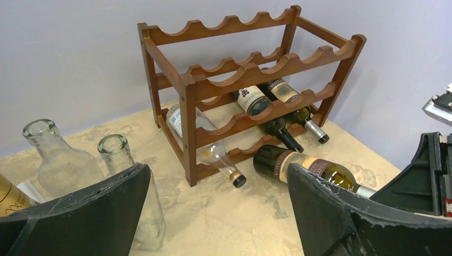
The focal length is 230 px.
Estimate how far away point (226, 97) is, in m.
0.70
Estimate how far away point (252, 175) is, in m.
0.54
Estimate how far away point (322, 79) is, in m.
0.72
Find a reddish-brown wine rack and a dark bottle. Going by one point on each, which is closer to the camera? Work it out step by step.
Reddish-brown wine rack: at (196, 89), depth ≈ 33.9 cm
Dark bottle: at (251, 98), depth ≈ 62.2 cm
Comparison: 33.9 < 62.2
Closer: reddish-brown wine rack
